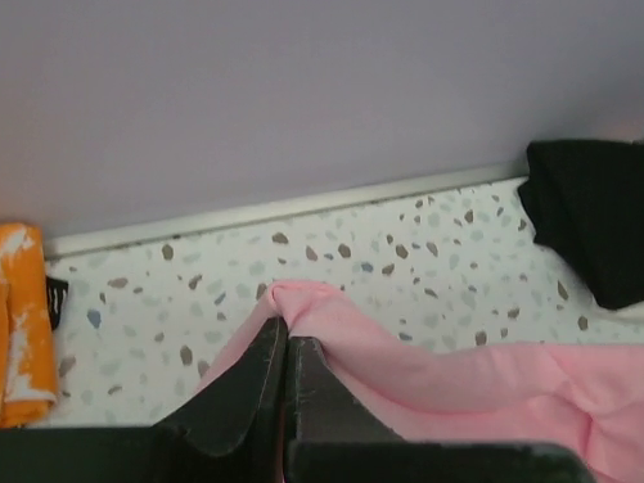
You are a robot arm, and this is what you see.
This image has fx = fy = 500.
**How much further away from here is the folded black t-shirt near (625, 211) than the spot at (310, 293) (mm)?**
481 mm

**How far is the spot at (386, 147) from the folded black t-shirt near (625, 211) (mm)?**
310 mm

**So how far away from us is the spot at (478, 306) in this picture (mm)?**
598 mm

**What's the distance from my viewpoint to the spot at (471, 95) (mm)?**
543 mm

